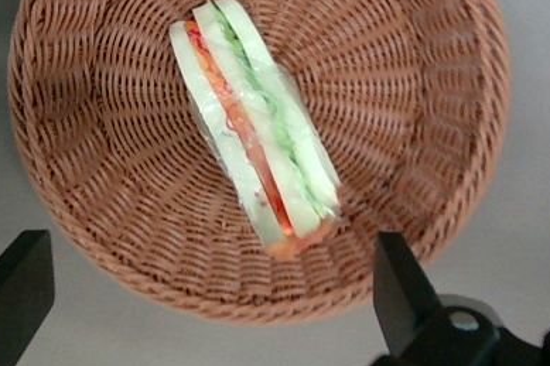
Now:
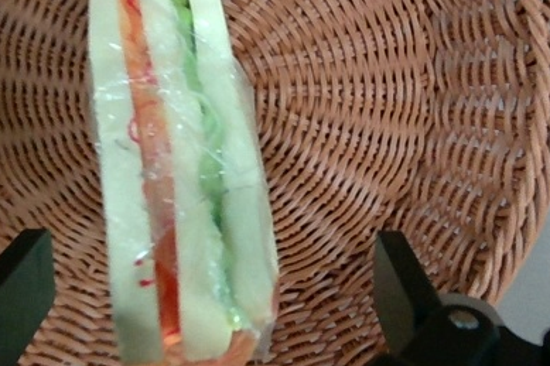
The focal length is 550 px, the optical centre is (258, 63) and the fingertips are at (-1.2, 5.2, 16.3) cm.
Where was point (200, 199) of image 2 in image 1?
[280, 151]
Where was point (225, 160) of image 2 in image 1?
[288, 126]
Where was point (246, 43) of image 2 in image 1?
[280, 47]
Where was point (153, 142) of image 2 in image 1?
[243, 127]
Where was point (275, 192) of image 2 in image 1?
[324, 136]
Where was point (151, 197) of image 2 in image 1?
[252, 157]
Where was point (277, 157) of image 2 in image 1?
[323, 114]
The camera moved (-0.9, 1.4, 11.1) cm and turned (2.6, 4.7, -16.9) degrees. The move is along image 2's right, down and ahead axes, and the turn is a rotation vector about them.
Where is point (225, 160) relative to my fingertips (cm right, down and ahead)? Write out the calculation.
In image 1: (288, 126)
Lens distortion: small, but the point shifts too little to triangulate reliably
Estimated depth ≈ 17.2 cm
Right of the camera = (x - centre x) × depth / focal length = (225 - 258) × 17.2 / 550 = -1.0 cm
Down from the camera = (y - centre y) × depth / focal length = (160 - 63) × 17.2 / 550 = 3.0 cm
From the fingertips = (right, down, depth) - fingertips = (-1.0, 3.0, 17.2) - (-1.2, 5.2, 16.3) = (0.2, -2.2, 0.9) cm
Would the fingertips close on that exact spot? no
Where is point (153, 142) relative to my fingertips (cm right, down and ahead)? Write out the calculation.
In image 1: (243, 127)
Lens distortion: small
Corrected for the turn = (243, 127) rotated by (-2.6, -4.7, 16.9) degrees = (176, 139)
Parallax in x = 176 - 153 = 23 px
Pixels from centre = 176 - 258 = -82 px
Depth = (focal length × move right - pixels from centre × move ahead) / parallax = (550 × (-0.9) - (-82) × 11.1) / 23 = (-495 - (-910.2)) / 23 = 415.2 / 23 = 18.1 cm
Right of the camera = (x - centre x) × depth / focal length = (153 - 258) × 18.1 / 550 = -3.5 cm
Down from the camera = (y - centre y) × depth / focal length = (142 - 63) × 18.1 / 550 = 2.6 cm
From the fingertips = (right, down, depth) - fingertips = (-3.5, 2.6, 18.1) - (-1.2, 5.2, 16.3) = (-2.3, -2.6, 1.8) cm
Would the fingertips close on that exact spot? no
